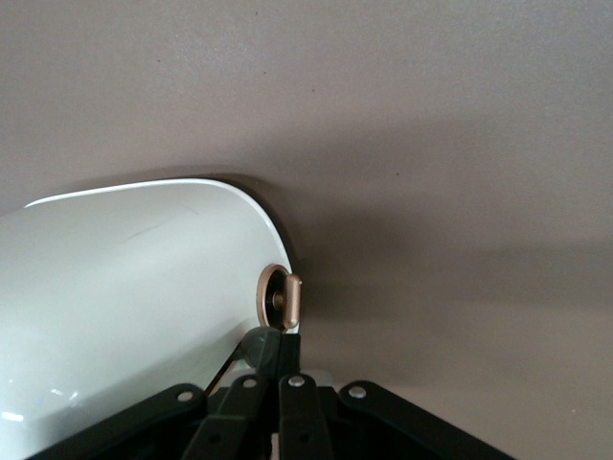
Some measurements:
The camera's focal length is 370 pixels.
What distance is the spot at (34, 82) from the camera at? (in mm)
The camera is 246 mm from the spot at (34, 82).
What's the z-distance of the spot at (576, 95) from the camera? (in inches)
I'd estimate 6.4 in.
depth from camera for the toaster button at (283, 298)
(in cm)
That's 19.9 cm.
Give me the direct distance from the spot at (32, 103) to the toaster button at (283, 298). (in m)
0.224 m or so.
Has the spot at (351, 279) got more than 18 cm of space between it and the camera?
Yes.
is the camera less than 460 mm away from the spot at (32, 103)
Yes.
